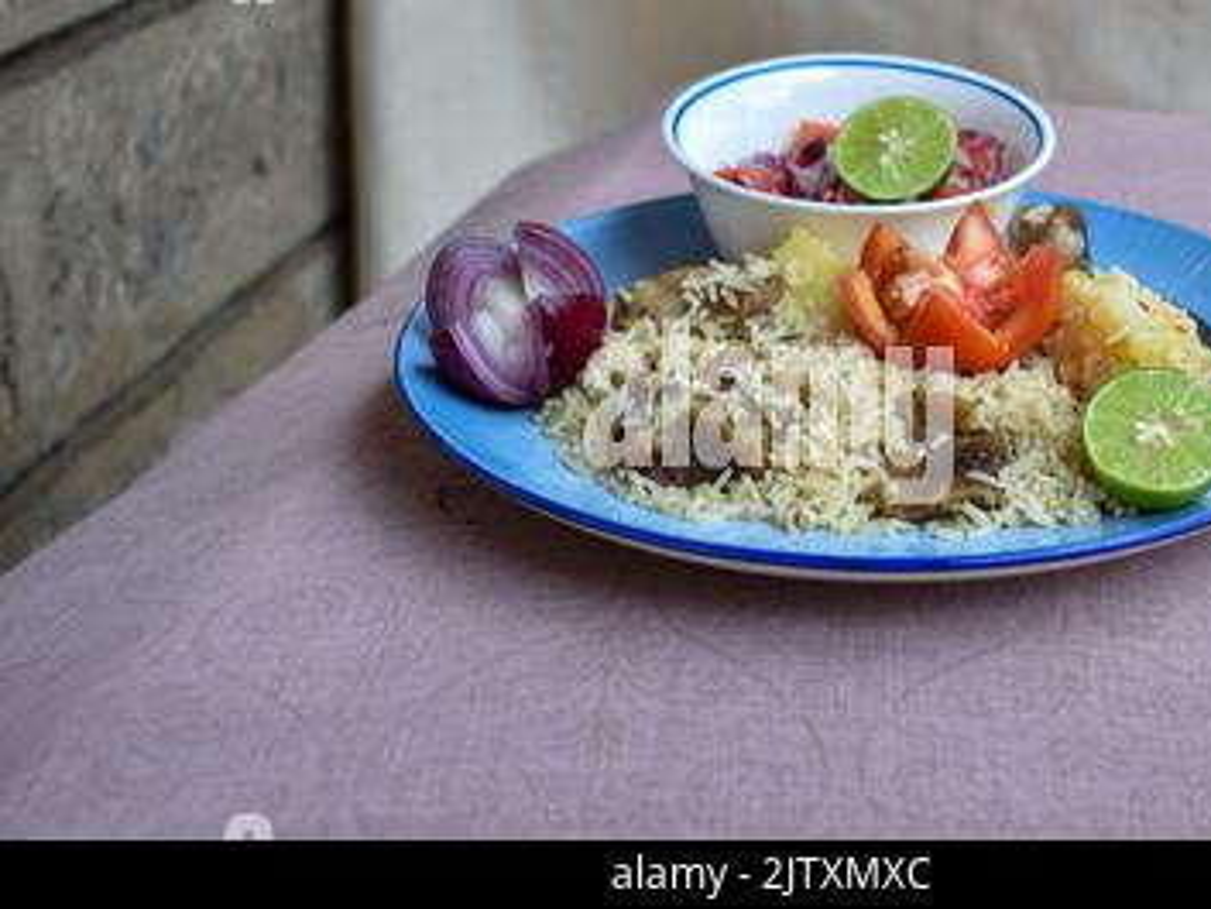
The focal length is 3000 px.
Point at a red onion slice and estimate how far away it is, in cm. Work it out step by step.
Location: (516, 313)
Edges: (437, 361), (595, 269)
Size in the image = √((595 - 437)² + (361 - 269)²) = 183 px
True size ≈ 5.2 cm
Depth = focal length · true size / size in the image = 3000 · 5.2 / 183 = 85.2 cm
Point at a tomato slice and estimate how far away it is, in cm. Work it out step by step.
Location: (955, 296)
Edges: (838, 289), (1058, 300)
Size in the image = √((1058 - 838)² + (300 - 289)²) = 220 px
True size ≈ 6.2 cm
Depth = focal length · true size / size in the image = 3000 · 6.2 / 220 = 84.5 cm
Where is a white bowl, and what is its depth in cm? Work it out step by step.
Location: (835, 97)
Edges: (670, 149), (1054, 135)
Size in the image = √((1054 - 670)² + (149 - 135)²) = 384 px
True size ≈ 12.6 cm
Depth = focal length · true size / size in the image = 3000 · 12.6 / 384 = 98.4 cm
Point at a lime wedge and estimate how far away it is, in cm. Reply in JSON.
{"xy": [1157, 437], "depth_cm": 78.6}
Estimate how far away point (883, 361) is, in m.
0.834
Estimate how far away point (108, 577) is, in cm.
82.0
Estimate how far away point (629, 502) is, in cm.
79.1
